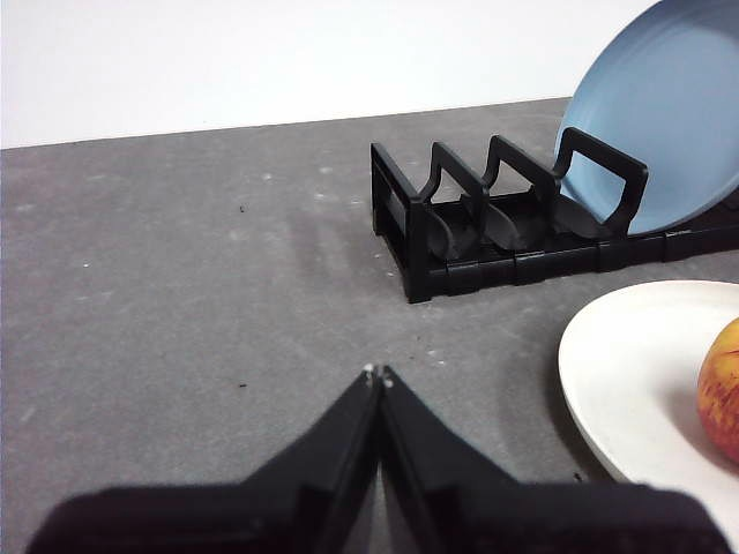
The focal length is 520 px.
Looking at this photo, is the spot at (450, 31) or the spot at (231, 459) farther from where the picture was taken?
The spot at (450, 31)

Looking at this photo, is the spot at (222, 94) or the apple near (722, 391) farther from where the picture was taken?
The spot at (222, 94)

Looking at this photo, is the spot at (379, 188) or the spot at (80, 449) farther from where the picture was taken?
The spot at (379, 188)

